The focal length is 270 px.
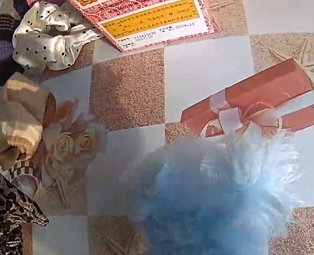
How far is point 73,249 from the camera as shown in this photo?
192mm

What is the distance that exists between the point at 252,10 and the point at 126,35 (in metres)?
0.099

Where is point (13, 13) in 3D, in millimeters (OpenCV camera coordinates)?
(-204, -169, 315)

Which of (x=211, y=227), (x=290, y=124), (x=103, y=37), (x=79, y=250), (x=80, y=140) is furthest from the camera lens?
(x=103, y=37)

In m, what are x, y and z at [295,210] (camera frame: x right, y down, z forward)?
(0.086, 0.050, 0.145)

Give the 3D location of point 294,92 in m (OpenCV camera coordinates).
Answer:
(0.092, -0.027, 0.164)

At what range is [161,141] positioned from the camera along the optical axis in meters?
0.189

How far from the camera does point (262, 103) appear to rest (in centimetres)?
17.1

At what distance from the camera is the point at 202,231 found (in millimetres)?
89

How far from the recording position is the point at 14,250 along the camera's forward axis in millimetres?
167

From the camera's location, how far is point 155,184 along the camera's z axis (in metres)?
0.103

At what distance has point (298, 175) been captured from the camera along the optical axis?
0.150m

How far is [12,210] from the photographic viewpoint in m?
0.152

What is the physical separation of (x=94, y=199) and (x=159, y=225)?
11.3cm

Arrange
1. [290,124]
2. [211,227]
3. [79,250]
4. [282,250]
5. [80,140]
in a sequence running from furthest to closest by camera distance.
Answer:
1. [80,140]
2. [79,250]
3. [290,124]
4. [282,250]
5. [211,227]

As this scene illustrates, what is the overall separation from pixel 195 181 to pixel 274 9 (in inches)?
6.47

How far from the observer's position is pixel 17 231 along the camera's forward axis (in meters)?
0.171

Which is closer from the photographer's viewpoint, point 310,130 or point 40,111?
point 310,130

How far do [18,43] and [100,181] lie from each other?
0.142m

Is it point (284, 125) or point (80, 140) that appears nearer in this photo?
point (284, 125)

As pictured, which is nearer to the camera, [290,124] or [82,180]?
[290,124]

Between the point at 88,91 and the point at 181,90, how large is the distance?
0.268ft
